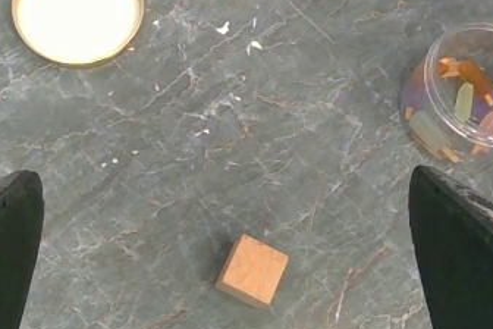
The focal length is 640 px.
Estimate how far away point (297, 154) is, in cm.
41.4
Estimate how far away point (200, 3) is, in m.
0.445
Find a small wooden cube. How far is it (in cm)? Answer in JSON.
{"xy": [254, 268], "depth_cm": 35.4}
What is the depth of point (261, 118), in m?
0.420
